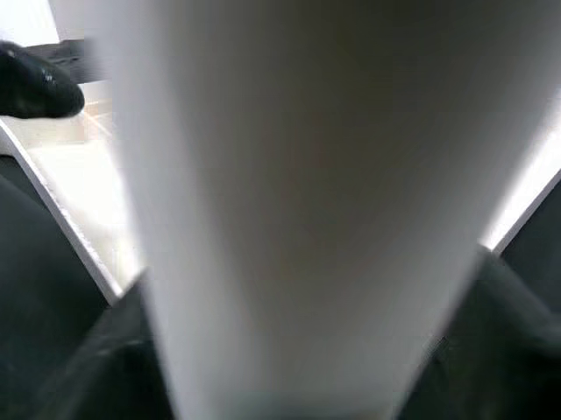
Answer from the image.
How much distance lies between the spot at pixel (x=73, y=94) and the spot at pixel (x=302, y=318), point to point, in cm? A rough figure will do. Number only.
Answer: 13
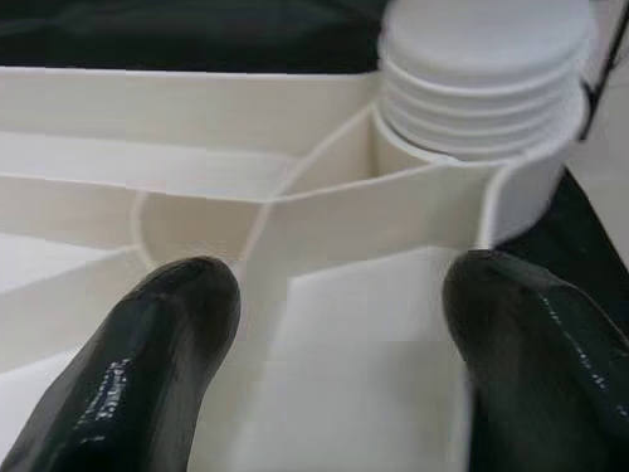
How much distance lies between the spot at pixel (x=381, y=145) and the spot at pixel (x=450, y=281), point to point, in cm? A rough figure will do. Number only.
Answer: 6
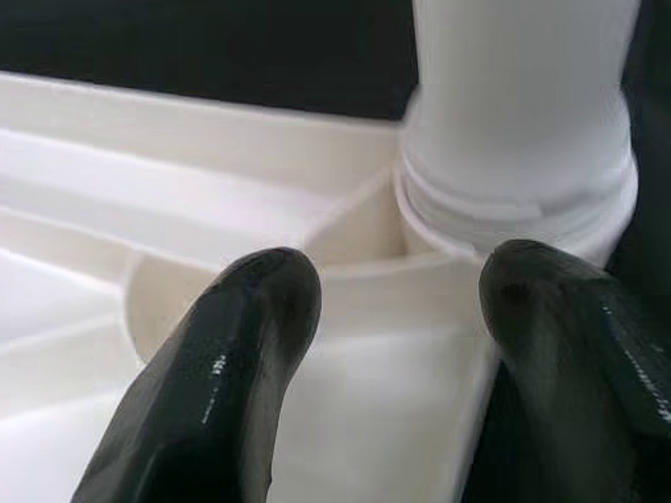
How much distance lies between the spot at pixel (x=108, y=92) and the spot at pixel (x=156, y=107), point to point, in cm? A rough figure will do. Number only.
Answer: 3
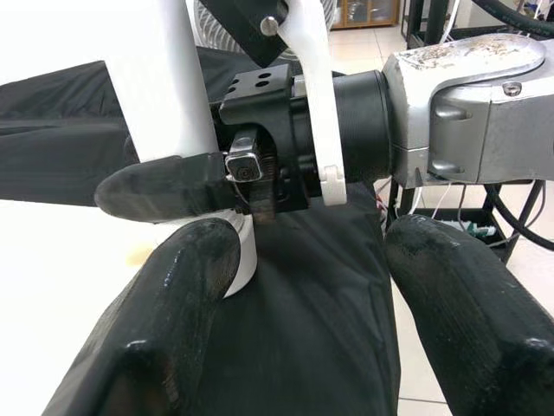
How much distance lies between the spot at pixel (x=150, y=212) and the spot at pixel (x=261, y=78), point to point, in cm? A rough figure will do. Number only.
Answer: 7
